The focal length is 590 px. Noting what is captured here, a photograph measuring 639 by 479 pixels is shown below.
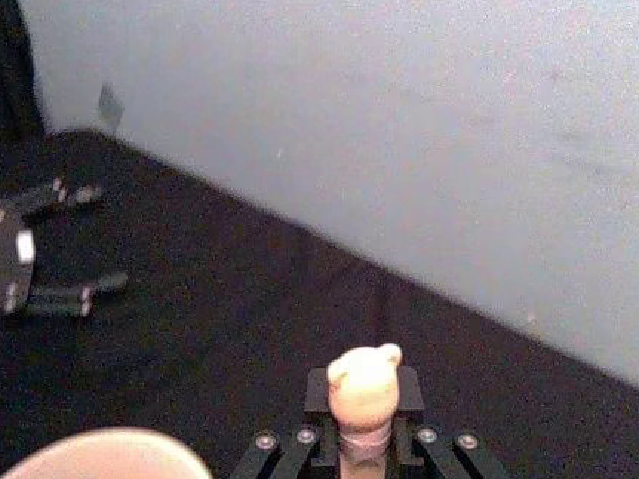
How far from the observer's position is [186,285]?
1.826 feet

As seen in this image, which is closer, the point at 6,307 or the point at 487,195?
the point at 6,307

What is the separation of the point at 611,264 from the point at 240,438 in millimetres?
291

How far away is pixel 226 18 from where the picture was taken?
56.8 cm

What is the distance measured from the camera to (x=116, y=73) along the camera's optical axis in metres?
0.754

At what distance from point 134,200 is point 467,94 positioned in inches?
16.49

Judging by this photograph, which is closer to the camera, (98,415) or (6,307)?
(6,307)

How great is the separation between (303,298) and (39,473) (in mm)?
259

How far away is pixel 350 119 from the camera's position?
1.706 feet

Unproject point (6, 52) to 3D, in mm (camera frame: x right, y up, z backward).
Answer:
(-469, 281, -864)

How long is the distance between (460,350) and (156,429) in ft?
0.779

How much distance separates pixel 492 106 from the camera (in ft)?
1.383

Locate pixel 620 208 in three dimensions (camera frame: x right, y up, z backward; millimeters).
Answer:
(207, 21, -393)

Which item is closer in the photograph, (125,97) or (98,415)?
(98,415)

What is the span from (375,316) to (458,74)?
0.213 m

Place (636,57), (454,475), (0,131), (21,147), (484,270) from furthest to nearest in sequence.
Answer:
(0,131) > (21,147) > (484,270) > (636,57) > (454,475)

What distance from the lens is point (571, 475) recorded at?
38.2cm

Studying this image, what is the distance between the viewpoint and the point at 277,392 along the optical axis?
0.448m

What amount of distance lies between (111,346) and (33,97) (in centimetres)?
61.5

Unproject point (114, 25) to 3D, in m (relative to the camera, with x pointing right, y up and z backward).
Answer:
(-0.252, 0.263, -0.706)

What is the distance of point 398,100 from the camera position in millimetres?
475

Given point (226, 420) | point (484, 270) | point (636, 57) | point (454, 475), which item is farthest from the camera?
point (484, 270)

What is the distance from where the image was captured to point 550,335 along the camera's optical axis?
1.583ft
